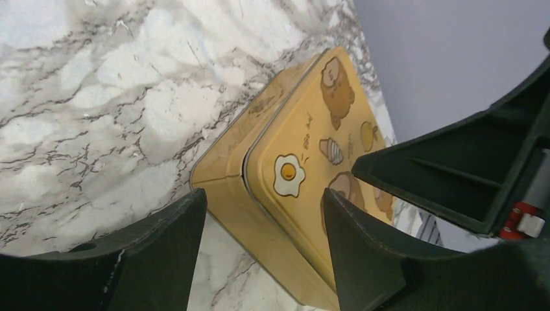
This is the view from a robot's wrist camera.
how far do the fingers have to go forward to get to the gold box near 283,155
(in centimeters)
around 3.5 cm

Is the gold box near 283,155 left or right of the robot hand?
right

